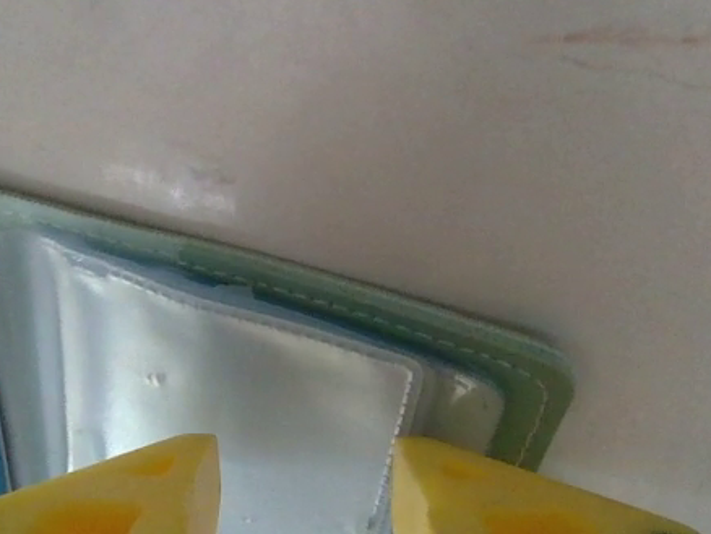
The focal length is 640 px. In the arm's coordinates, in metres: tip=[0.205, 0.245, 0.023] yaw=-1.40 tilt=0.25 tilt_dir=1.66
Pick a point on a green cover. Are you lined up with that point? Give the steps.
Green cover: pixel (494, 387)
Spot straight below the gripper: (317, 435)
Offset right in the image ≈ 0.025 m
Offset up in the image ≈ 0.012 m
Image right, in the arm's axes = (cos(yaw), sin(yaw)) = (cos(-1.40), sin(-1.40)) = (0.170, -0.985)
Image up, in the arm's axes = (-sin(yaw), cos(yaw)) = (0.985, 0.170)
Move = offset right × image right + offset up × image up = 0.025 × (0.170, -0.985) + 0.012 × (0.985, 0.170) = (0.016, -0.023) m
New position = tip + move = (0.205, 0.245) + (0.016, -0.023) = (0.221, 0.222) m
Distance to move = √(0.016² + (-0.023)²) = 0.028 m
Lined up (within 0.02 m)? 0.028 ≥ 0.02, so no
